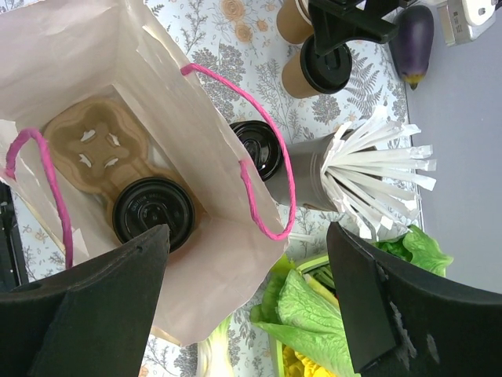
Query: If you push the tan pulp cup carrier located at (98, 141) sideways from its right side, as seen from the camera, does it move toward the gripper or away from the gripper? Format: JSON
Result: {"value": "away from the gripper"}
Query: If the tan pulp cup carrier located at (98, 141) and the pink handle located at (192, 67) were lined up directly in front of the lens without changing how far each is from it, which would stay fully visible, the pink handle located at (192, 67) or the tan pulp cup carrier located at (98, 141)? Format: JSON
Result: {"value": "the pink handle"}
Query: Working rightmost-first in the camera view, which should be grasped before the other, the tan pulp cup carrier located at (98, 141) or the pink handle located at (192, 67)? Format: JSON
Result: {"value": "the pink handle"}
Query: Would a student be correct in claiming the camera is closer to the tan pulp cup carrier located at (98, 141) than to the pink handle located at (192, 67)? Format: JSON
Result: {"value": "no"}
